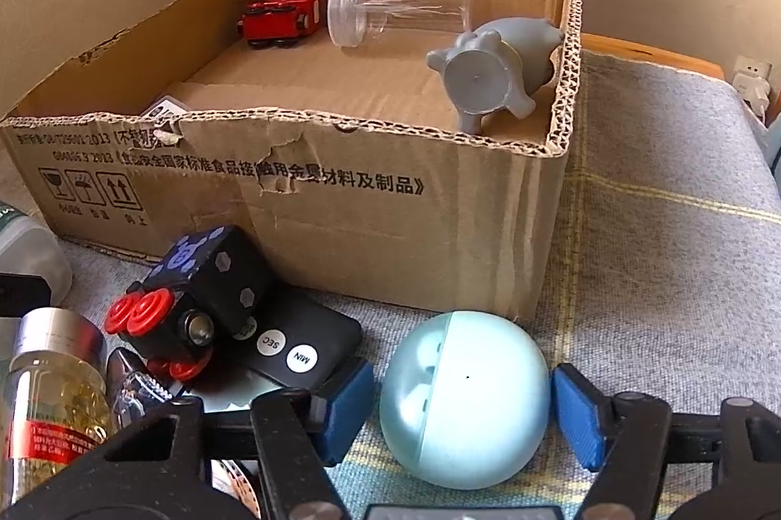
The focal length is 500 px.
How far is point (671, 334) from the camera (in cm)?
17.8
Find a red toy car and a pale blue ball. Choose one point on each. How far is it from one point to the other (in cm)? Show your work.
Red toy car: pixel (281, 17), depth ~ 30.1 cm
Pale blue ball: pixel (467, 400), depth ~ 12.1 cm
Offset in the image plane ~ 24.1 cm
Depth offset = 30.1 - 12.1 = 18.0 cm
Straight-line distance = sqrt(offset in the image plane**2 + depth offset**2) = sqrt(24.1**2 + 18.0**2) = 30.1 cm
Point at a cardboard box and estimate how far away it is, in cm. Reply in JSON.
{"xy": [321, 200], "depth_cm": 14.4}
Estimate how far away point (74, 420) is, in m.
0.110
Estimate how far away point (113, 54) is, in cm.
21.4
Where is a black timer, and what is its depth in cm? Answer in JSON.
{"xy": [301, 340], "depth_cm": 16.2}
